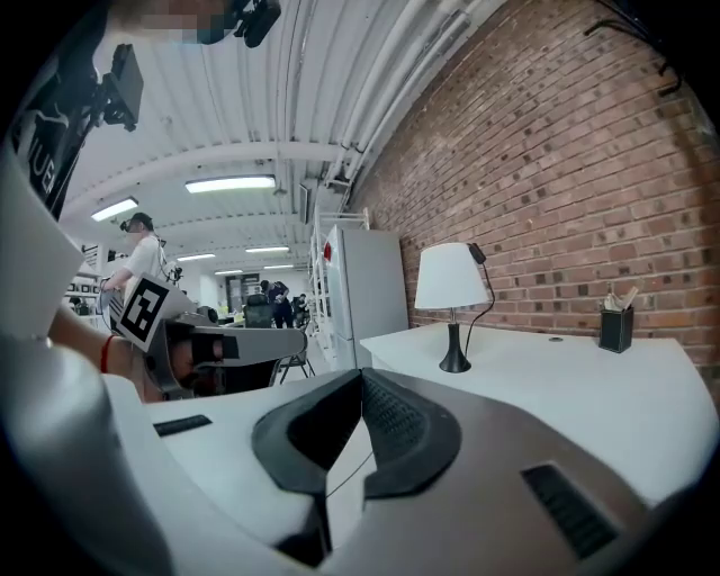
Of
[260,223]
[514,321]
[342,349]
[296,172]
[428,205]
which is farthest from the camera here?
[260,223]

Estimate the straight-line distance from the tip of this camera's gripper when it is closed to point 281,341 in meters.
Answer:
0.076

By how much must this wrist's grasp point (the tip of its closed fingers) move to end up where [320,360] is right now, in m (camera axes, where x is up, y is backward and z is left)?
(-1.084, -2.333, 0.626)

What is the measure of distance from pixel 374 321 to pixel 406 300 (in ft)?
1.350

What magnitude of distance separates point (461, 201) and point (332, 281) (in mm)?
1107

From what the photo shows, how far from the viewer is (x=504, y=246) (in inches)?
26.00

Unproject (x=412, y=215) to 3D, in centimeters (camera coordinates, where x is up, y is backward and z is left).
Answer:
(57.6, -129.1, -41.3)

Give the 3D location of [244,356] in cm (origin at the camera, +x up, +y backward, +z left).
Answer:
(-6.0, -12.4, 10.1)

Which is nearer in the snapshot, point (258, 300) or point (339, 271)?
point (339, 271)

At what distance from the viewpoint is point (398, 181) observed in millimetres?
1396

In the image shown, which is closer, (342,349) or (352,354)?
(352,354)

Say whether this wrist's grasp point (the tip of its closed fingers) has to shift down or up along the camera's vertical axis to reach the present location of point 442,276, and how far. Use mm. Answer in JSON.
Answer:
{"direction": "up", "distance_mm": 79}

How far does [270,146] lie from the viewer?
59.81 inches

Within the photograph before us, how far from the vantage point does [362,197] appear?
2203 millimetres

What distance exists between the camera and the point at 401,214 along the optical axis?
1431 millimetres

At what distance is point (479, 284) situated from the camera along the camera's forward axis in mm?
398

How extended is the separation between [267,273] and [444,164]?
450.7cm

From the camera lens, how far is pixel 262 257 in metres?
4.251

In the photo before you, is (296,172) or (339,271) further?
(296,172)

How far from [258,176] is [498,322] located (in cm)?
266.0

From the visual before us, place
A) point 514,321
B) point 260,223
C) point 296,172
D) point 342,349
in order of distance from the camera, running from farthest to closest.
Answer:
point 260,223, point 296,172, point 342,349, point 514,321

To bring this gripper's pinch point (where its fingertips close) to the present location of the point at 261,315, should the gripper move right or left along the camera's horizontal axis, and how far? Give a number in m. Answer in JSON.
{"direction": "left", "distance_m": 1.554}

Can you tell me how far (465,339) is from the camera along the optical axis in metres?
0.699

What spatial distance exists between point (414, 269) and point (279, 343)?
1321 mm

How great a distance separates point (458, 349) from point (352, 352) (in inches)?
33.82

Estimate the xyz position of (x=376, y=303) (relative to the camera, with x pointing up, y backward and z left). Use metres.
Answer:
(-0.127, -1.263, -0.111)

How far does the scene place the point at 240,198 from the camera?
98.22 inches
